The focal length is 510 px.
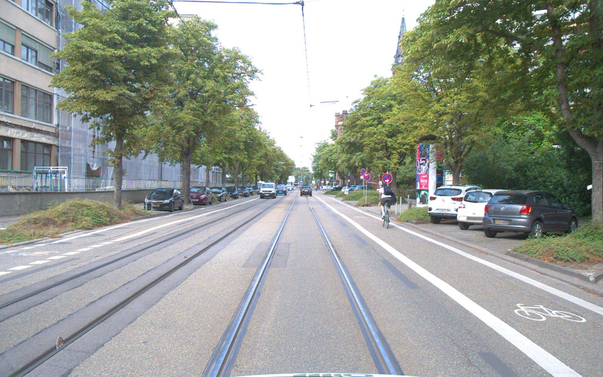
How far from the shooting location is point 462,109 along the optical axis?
23786mm

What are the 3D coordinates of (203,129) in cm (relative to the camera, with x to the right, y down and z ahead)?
(-759, -388, 3723)

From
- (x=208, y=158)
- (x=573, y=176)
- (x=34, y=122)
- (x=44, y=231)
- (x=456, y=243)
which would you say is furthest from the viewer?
(x=208, y=158)

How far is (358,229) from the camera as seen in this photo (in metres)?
18.4

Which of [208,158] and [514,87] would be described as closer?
[514,87]

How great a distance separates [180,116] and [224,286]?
85.7 ft

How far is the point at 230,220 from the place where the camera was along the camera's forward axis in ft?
73.2

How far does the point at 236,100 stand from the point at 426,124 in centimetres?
1446

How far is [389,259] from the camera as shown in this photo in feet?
35.5

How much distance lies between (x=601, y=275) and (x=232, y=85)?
30.6m

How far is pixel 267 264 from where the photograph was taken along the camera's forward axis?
393 inches

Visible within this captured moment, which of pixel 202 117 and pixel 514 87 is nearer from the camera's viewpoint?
pixel 514 87

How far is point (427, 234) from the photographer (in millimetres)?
17337

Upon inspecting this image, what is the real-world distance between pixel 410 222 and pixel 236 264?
1373 cm

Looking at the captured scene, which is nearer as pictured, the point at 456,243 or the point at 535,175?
the point at 456,243

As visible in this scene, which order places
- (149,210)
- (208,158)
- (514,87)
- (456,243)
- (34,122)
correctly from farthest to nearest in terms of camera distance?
(208,158) > (34,122) > (149,210) > (514,87) > (456,243)

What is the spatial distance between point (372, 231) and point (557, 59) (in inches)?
304

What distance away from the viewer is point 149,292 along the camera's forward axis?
23.5 ft

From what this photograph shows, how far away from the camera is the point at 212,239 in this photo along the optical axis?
14.2 m

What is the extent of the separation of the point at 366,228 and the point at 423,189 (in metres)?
11.1

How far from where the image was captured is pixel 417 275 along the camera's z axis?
8952 millimetres

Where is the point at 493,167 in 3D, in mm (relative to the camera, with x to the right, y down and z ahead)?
(11905, -1099, 32275)

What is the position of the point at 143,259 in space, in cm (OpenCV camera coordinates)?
(-336, 145, 1043)
